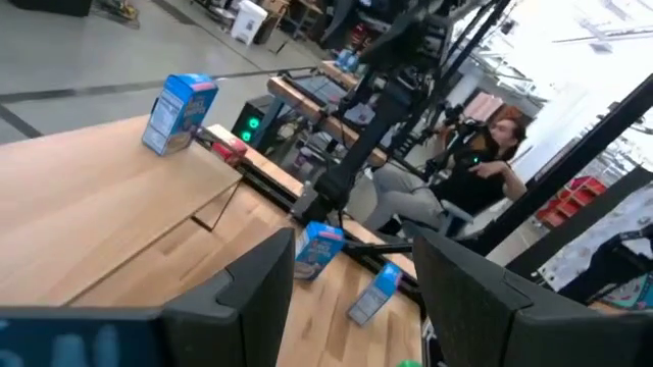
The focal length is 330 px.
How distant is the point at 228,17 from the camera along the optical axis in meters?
5.27

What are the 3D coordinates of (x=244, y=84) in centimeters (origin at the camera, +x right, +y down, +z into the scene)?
(-102.8, -124.9, 402.7)

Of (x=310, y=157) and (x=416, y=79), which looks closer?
(x=416, y=79)

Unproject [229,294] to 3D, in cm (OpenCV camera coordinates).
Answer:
(-1.9, 2.1, 6.3)

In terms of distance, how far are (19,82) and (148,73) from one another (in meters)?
1.06

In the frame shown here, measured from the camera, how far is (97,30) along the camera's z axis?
2982mm

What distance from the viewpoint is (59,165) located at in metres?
0.39

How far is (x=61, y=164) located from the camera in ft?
1.29

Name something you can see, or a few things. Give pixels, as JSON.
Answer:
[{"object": "seated person", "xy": [475, 170]}]

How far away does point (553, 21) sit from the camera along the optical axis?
183.11 inches

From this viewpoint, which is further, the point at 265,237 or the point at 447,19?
the point at 265,237

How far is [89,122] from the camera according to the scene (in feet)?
6.56

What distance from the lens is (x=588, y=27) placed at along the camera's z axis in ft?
14.87

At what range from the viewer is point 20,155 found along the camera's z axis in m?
0.37

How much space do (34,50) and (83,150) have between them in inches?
103.12

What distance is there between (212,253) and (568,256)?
3.65m

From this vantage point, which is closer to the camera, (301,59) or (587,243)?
(587,243)

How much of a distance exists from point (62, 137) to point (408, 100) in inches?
23.27
